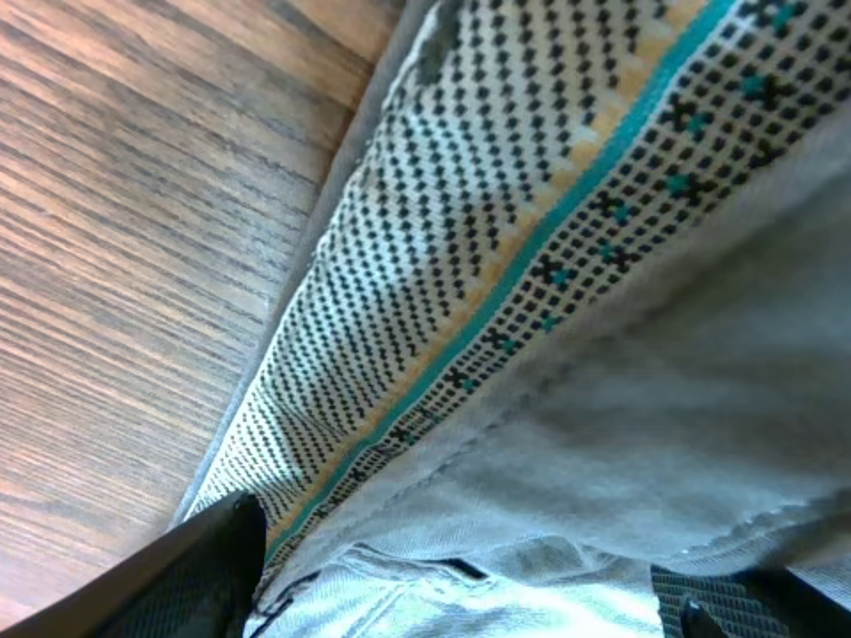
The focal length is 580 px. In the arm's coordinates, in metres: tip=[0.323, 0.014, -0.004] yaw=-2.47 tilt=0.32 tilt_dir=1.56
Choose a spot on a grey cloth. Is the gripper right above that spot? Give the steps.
Grey cloth: at (768, 417)
Going straight down, the gripper lands at: (459, 524)
Offset right in the image ≈ 0.039 m
Offset up in the image ≈ 0.033 m
Image right, in the arm's axes = (cos(yaw), sin(yaw)) = (cos(-2.47), sin(-2.47)) = (-0.783, -0.622)
Image up, in the arm's axes = (-sin(yaw), cos(yaw)) = (0.622, -0.783)
Move = offset right * image right + offset up * image up = 0.039 * (-0.783, -0.622) + 0.033 * (0.622, -0.783) = (-0.010, -0.050) m
Goal = tip + move = (0.323, 0.014) + (-0.010, -0.050) = (0.313, -0.036) m
Distance to move = sqrt((-0.010)^2 + (-0.050)^2) = 0.051 m
Lined up (within 0.02 m)? 0.051 >= 0.02, so no
